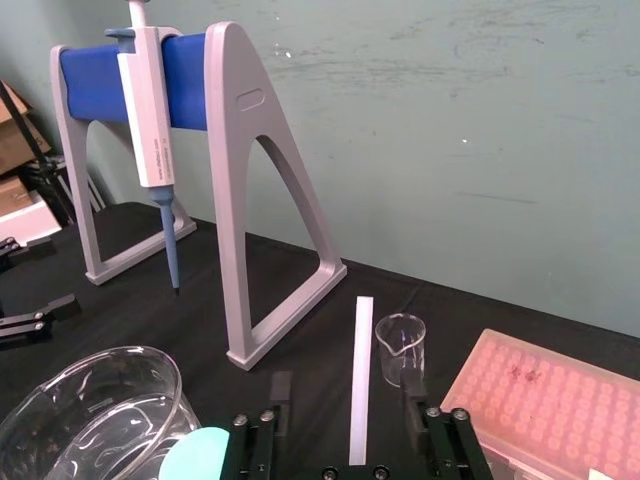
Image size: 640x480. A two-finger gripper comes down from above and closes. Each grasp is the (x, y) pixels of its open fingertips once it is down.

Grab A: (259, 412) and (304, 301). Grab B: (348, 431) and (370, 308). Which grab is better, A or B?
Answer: B

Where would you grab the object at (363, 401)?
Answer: [[306, 359], [429, 366]]

